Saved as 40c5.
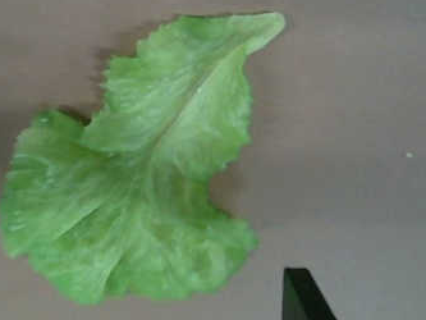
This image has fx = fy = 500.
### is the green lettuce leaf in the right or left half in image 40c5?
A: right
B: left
B: left

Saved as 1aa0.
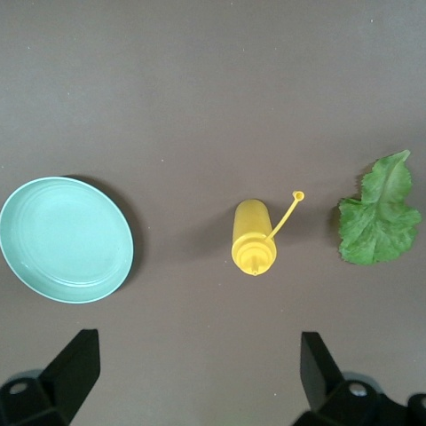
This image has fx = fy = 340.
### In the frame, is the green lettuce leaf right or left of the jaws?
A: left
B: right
B: right

